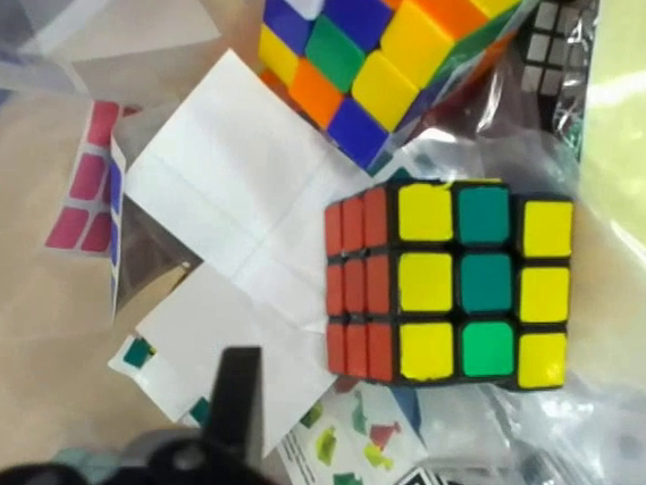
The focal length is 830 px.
Q: I'd like the distance from the camera to the black cube seen at (x=451, y=283). I need it in cm. Tell me briefly.
A: From the lens, the black cube seen at (x=451, y=283) is about 22.5cm away.
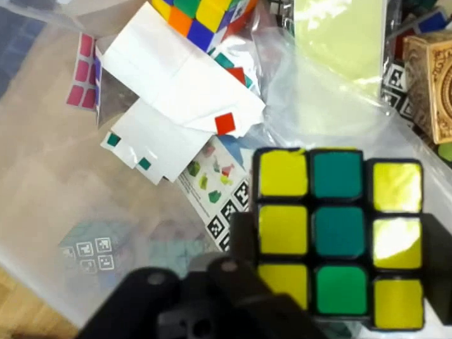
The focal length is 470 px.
Q: I'd like the distance from the camera to the cube seen at (x=340, y=235). I need it in cm. Tell me briefly.
A: From the lens, the cube seen at (x=340, y=235) is about 14.2cm away.
